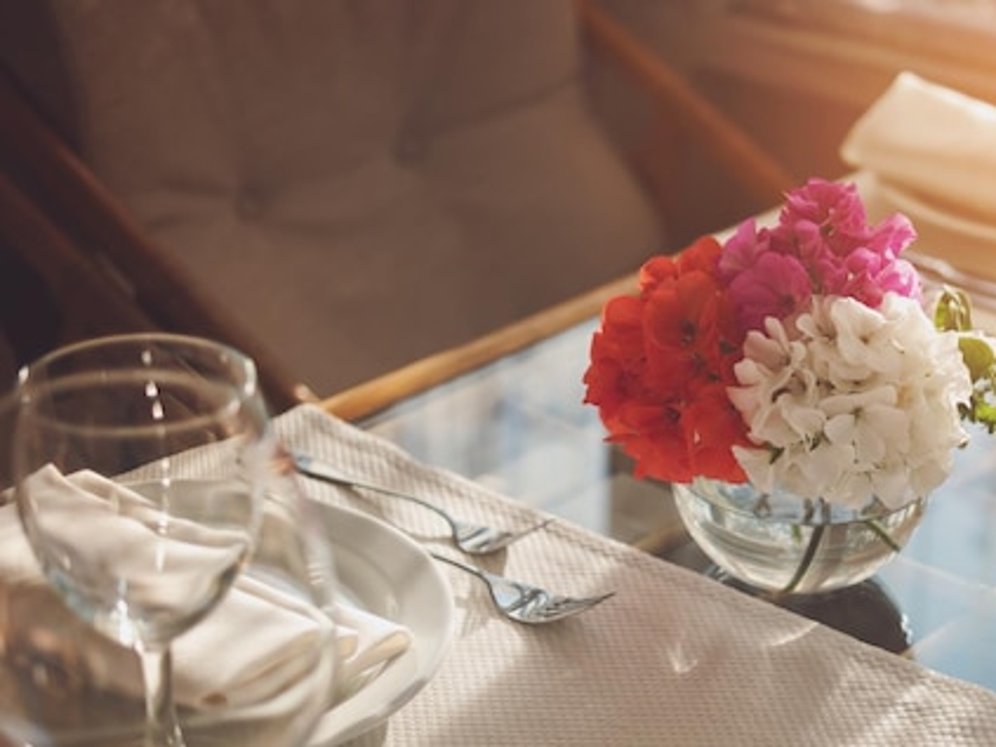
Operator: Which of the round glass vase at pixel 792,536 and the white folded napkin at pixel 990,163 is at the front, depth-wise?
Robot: The round glass vase
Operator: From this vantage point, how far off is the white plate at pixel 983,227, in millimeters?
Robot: 1448 mm
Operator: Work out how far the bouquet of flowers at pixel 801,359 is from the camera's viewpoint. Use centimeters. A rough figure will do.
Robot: 105 cm
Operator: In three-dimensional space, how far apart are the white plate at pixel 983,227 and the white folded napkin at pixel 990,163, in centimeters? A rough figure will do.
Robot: 4 cm
